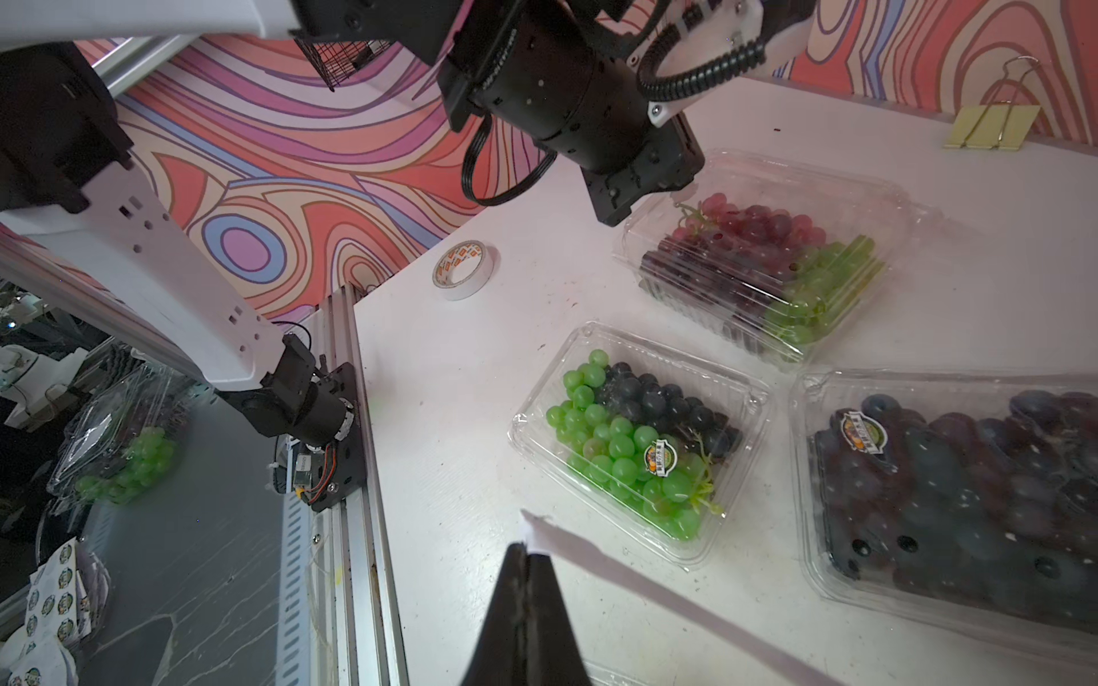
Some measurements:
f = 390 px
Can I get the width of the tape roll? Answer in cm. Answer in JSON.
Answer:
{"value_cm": 8.6}
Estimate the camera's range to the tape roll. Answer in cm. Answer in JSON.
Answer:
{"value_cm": 57.3}
